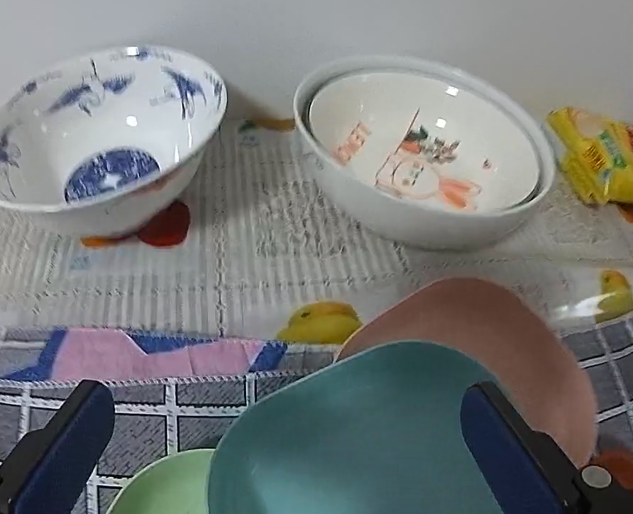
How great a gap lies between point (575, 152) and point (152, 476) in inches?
16.99

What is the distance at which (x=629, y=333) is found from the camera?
0.901ft

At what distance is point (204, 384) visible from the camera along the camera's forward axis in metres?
0.22

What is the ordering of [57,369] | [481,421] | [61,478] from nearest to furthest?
[61,478] → [481,421] → [57,369]

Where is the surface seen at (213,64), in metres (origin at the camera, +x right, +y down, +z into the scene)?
(-0.086, -0.165, 0.341)

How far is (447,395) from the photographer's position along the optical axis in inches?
7.39

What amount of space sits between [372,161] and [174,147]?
0.16m

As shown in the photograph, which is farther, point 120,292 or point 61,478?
point 120,292

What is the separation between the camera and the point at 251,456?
0.17 meters

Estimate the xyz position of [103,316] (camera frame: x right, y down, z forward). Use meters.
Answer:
(-0.131, 0.037, 0.246)

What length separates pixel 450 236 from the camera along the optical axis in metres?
0.27

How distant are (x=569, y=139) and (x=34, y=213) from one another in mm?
448

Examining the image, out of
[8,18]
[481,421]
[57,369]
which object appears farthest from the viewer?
[8,18]

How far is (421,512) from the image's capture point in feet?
0.54

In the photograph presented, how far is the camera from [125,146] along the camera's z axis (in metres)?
0.32

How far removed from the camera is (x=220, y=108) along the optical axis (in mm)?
255

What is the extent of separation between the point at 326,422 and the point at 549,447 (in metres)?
0.12

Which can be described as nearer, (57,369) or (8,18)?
(57,369)

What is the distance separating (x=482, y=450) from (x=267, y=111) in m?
0.35

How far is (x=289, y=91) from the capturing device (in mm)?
374

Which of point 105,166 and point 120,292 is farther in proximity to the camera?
point 105,166

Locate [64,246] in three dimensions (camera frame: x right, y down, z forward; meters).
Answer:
(-0.181, -0.008, 0.277)

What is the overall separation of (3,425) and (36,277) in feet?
0.37
